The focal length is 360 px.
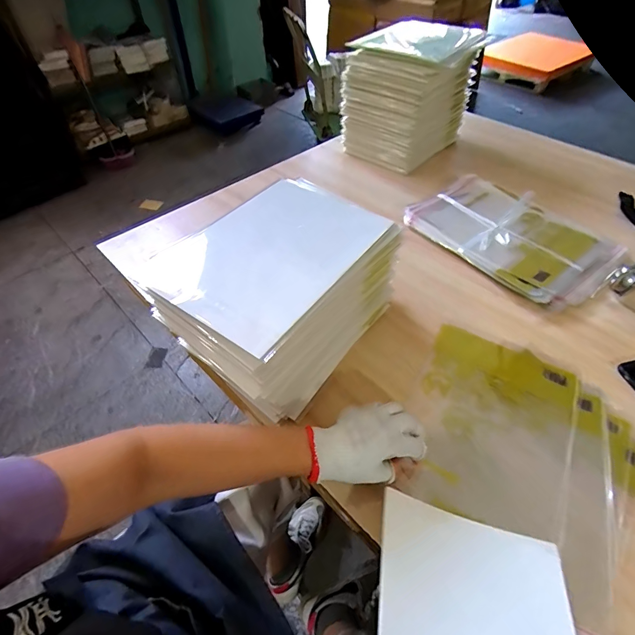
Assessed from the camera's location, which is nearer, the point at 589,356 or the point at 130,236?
the point at 589,356

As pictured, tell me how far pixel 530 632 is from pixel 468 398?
0.265 meters

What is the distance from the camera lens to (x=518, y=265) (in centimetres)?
67.6

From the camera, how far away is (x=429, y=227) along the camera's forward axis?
2.486 feet

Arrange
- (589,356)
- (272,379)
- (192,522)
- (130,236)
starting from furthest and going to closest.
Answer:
(130,236), (589,356), (192,522), (272,379)

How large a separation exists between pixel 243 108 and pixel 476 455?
272.9 centimetres

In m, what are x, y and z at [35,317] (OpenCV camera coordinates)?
(-1.245, -0.001, 1.600)

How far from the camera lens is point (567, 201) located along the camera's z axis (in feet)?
2.763

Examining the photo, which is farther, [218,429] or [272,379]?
[272,379]

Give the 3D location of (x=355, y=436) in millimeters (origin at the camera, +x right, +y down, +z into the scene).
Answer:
(44, 139, 424)

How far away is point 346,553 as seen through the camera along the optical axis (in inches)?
34.43

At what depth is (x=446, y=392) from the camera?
55.1 centimetres

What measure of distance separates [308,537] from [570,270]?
806mm

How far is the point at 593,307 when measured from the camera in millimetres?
649

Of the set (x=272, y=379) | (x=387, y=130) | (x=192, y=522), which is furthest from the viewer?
(x=387, y=130)

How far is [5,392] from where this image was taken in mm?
1377

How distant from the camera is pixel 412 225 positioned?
78.3 cm

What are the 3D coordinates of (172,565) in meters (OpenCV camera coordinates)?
(-0.173, 0.294, 0.430)

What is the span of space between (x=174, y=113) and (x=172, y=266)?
210.9cm

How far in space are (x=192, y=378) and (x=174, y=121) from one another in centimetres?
193.8

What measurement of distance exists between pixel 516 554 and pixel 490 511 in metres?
0.054

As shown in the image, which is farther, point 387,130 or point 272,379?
point 387,130

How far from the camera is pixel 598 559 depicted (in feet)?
1.342
